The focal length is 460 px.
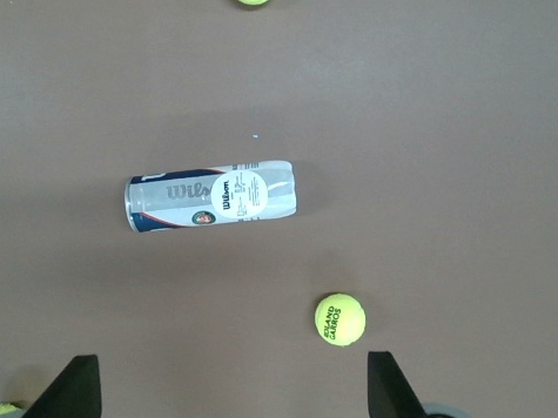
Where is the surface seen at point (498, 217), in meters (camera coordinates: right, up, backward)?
(0.305, -0.012, -0.640)

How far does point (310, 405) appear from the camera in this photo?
0.695 meters

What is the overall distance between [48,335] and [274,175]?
0.418 metres

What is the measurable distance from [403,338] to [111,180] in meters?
0.477

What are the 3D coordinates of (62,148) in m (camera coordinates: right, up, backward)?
(-0.298, 0.083, -0.612)

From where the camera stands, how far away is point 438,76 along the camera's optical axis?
60.1 cm

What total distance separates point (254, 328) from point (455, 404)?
32.6 centimetres

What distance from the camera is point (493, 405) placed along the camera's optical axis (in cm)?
69.9

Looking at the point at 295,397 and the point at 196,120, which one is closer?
the point at 196,120

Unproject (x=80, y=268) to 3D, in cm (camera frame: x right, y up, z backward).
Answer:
(-28.6, -8.5, -64.6)

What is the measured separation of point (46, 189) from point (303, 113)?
0.373 metres

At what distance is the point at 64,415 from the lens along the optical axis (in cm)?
12.2

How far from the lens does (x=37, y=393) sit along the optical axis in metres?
0.685

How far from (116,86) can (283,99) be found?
0.736 ft

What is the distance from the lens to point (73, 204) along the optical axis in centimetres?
62.7

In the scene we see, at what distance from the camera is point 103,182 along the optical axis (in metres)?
0.622

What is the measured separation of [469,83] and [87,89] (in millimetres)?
510

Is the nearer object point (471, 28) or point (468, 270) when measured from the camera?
point (471, 28)

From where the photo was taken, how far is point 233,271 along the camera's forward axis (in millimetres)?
651

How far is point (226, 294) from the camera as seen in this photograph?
0.657 m

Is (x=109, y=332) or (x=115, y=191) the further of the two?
(x=109, y=332)
